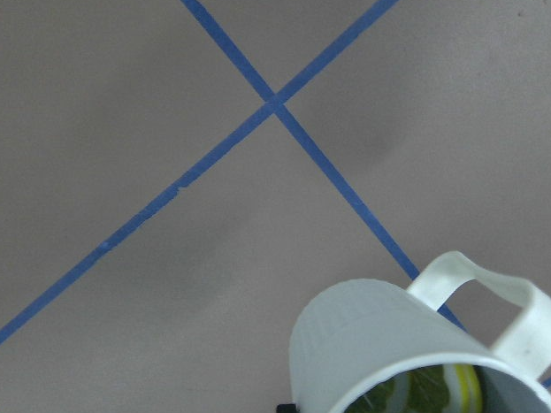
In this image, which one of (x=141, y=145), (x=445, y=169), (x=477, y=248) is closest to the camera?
(x=141, y=145)

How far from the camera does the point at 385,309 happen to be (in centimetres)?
17.2

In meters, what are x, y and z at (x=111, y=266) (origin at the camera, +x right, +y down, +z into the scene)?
(-0.141, 0.052, 0.354)

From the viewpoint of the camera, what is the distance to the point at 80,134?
0.320 m

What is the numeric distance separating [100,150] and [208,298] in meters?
0.155

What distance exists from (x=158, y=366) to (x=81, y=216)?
6.25 inches

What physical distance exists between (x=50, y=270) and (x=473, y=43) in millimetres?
392

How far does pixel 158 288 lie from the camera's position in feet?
1.191

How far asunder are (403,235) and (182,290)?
201mm

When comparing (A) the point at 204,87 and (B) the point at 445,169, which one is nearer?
(A) the point at 204,87

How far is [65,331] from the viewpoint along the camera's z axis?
37.0 centimetres

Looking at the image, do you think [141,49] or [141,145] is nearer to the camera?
[141,49]

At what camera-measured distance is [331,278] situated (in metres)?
0.370

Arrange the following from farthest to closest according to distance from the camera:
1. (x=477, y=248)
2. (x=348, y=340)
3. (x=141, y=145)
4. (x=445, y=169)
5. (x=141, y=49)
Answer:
(x=477, y=248)
(x=445, y=169)
(x=141, y=145)
(x=141, y=49)
(x=348, y=340)

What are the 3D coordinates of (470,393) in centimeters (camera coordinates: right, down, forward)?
(8.2, 7.8, 17.1)

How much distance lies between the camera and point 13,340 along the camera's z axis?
1.211 feet

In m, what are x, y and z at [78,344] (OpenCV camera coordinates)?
(-0.181, 0.126, 0.374)

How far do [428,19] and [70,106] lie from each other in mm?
280

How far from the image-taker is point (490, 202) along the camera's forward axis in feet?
1.176

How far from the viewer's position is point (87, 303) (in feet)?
1.191

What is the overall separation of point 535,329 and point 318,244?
0.656 feet

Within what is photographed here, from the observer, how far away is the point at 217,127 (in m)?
0.325

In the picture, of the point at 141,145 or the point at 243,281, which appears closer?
the point at 141,145
